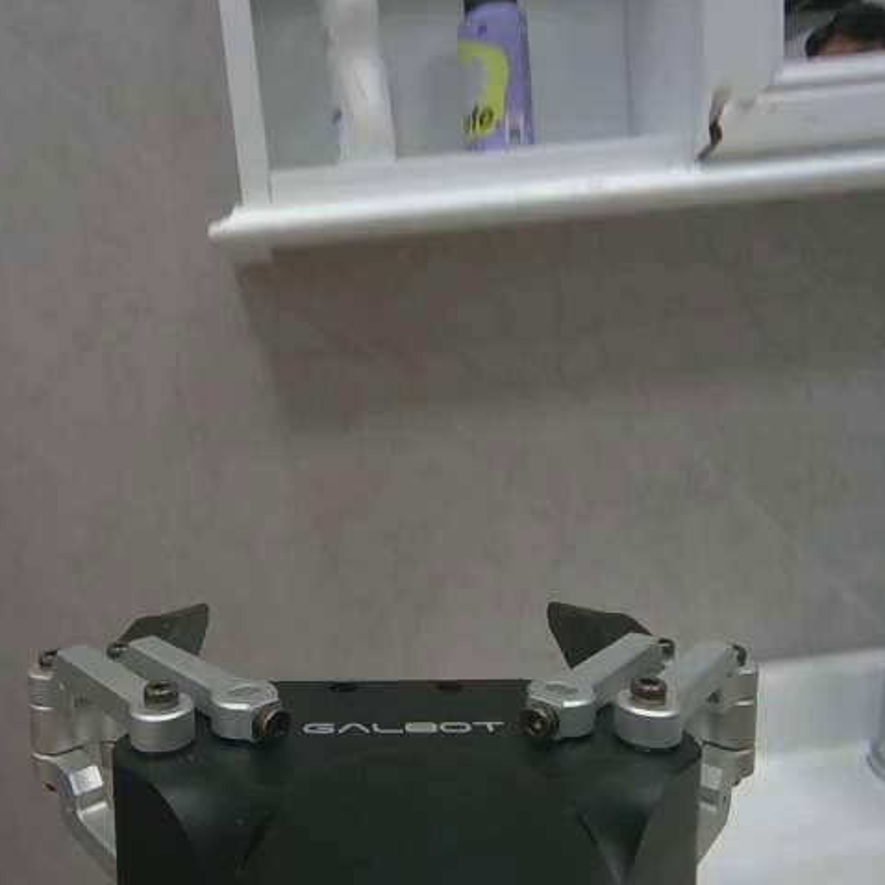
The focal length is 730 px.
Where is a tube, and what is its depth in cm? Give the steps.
Location: (358, 80)
Opposite edges: (333, 80), (386, 73)
Size in pixels = √((386 - 333)² + (80 - 73)²) = 53 px
Actual size ≈ 3.3 cm
Depth = focal length × actual size / size in pixels = 730 × 3.3 / 53 = 45.5 cm
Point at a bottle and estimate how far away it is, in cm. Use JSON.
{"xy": [497, 73], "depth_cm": 44.9}
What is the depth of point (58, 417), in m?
0.536
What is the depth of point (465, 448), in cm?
55.4
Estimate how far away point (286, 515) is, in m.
0.556
